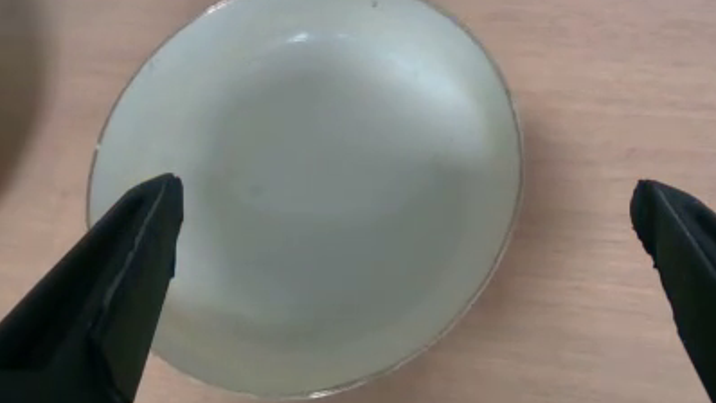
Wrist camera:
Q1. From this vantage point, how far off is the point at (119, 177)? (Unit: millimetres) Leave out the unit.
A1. 215

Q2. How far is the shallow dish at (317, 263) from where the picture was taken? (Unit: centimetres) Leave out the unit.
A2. 21.5

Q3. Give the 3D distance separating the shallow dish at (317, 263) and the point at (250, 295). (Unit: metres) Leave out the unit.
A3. 0.026

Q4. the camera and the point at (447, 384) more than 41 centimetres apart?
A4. No

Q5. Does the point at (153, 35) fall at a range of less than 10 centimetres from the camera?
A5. No

